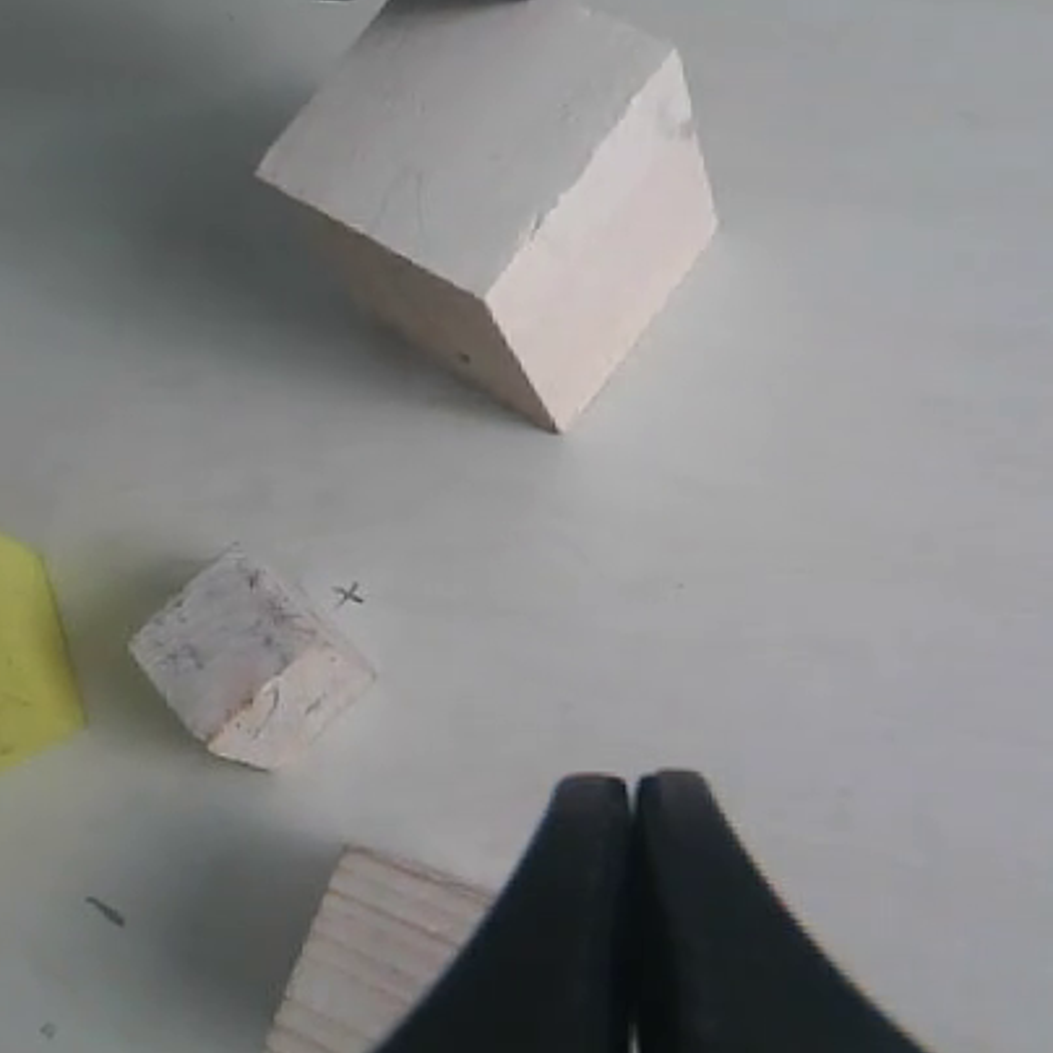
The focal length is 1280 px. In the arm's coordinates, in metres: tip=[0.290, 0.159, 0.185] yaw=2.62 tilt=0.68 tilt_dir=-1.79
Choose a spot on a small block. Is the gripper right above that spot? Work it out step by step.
Small block: pixel (392, 926)
Where the gripper would land: (800, 892)
Error right in the image ≈ -0.086 m
Error up in the image ≈ -0.008 m
Image right, in the arm's axes = (cos(yaw), sin(yaw)) = (cos(2.62), sin(2.62)) = (-0.867, 0.498)
Image up, in the arm's axes = (-sin(yaw), cos(yaw)) = (-0.498, -0.867)
Move = error right × image right + error up × image up = -0.086 × (-0.867, 0.498) + (-0.008) × (-0.498, -0.867) = (0.079, -0.036) m
Target = tip + move = (0.290, 0.159) + (0.079, -0.036) = (0.369, 0.123) m
Distance to move = √(0.079² + (-0.036)²) = 0.087 m
Lined up (within 0.02 m)? 0.087 ≥ 0.02, so no
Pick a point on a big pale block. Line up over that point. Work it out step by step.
Big pale block: pixel (496, 157)
Where the gripper would land: (800, 892)
Error right in the image ≈ -0.066 m
Error up in the image ≈ 0.173 m
Image right, in the arm's axes = (cos(yaw), sin(yaw)) = (cos(2.62), sin(2.62)) = (-0.867, 0.498)
Image up, in the arm's axes = (-sin(yaw), cos(yaw)) = (-0.498, -0.867)
Move = error right × image right + error up × image up = -0.066 × (-0.867, 0.498) + 0.173 × (-0.498, -0.867) = (-0.029, -0.183) m
Target = tip + move = (0.290, 0.159) + (-0.029, -0.183) = (0.261, -0.024) m
Distance to move = √((-0.029)² + (-0.183)²) = 0.185 m
Lined up to begin with (within 0.02 m)? 0.185 ≥ 0.02, so no
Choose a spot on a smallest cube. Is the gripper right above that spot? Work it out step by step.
Smallest cube: pixel (241, 655)
Where the gripper would land: (800, 892)
Error right in the image ≈ -0.137 m
Error up in the image ≈ 0.055 m
Image right, in the arm's axes = (cos(yaw), sin(yaw)) = (cos(2.62), sin(2.62)) = (-0.867, 0.498)
Image up, in the arm's axes = (-sin(yaw), cos(yaw)) = (-0.498, -0.867)
Move = error right × image right + error up × image up = -0.137 × (-0.867, 0.498) + 0.055 × (-0.498, -0.867) = (0.091, -0.116) m
Target = tip + move = (0.290, 0.159) + (0.091, -0.116) = (0.381, 0.043) m
Distance to move = √(0.091² + (-0.116)²) = 0.147 m
Lined up (within 0.02 m)? 0.147 ≥ 0.02, so no
